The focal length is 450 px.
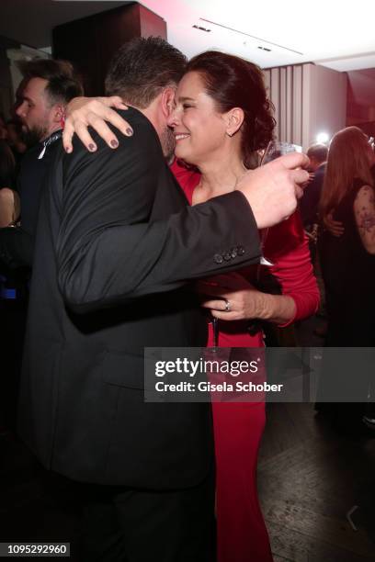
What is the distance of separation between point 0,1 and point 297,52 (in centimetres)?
569

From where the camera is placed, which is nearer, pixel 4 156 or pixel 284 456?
pixel 284 456

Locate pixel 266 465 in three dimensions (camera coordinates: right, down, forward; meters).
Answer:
(0.46, 1.09, 2.64)

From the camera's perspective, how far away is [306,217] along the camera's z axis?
16.1 feet

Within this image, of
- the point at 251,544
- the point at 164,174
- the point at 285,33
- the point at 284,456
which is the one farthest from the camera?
the point at 285,33

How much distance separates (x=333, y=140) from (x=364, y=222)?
2.04ft

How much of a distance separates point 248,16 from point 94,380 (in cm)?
706

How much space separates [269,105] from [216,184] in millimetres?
384

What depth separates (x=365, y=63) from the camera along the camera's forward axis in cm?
998

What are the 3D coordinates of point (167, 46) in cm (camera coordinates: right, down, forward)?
(-7, -77, 148)

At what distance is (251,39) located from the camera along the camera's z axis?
7793 mm

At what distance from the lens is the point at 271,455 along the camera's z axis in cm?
275

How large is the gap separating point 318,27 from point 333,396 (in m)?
6.46

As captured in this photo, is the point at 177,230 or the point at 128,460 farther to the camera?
the point at 128,460

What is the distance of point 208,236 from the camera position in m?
0.79

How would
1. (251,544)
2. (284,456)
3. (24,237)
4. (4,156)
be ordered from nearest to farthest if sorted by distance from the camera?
(251,544) < (24,237) < (284,456) < (4,156)

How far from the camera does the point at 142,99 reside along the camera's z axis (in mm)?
1348

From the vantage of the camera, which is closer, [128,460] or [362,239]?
[128,460]

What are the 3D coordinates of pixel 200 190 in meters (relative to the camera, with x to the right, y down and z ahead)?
(0.05, -0.37, 1.83)

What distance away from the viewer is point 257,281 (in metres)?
1.51

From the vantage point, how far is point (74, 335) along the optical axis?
0.98 meters

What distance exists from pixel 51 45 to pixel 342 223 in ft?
20.0

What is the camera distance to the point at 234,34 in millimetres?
7453
